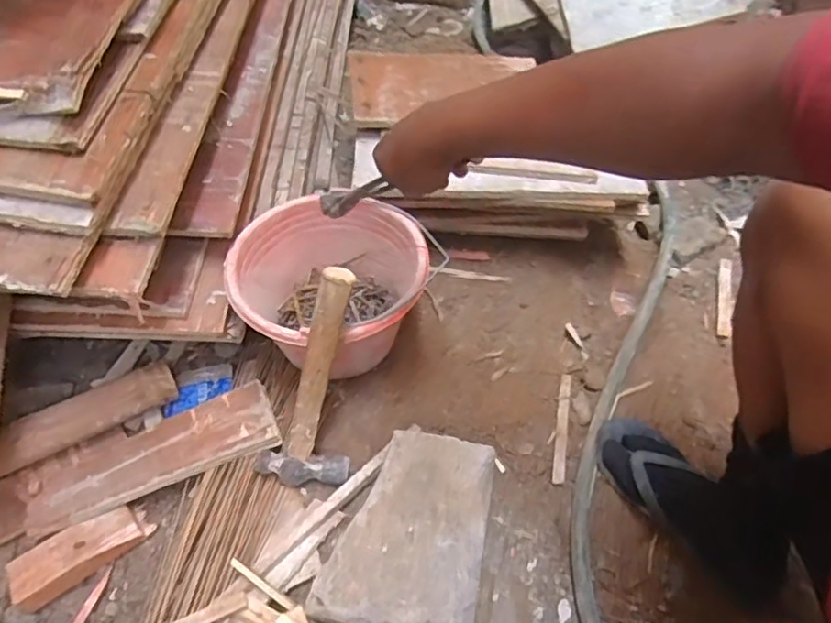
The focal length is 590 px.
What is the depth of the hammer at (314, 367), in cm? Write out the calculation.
Edge pixels: (355, 277), (282, 484)
True size across the view ≈ 25.3 cm
Size in pixels = √((355 − 282)² + (484 − 277)²) = 219 px
Depth = focal length × true size / size in pixels = 590 × 25.3 / 219 = 68.2 cm
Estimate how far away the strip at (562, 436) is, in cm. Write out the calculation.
Edge pixels: (565, 374), (558, 485)
True size across the view ≈ 15.4 cm
Size in pixels = √((565 − 558)² + (485 − 374)²) = 111 px
Depth = focal length × true size / size in pixels = 590 × 15.4 / 111 = 81.9 cm
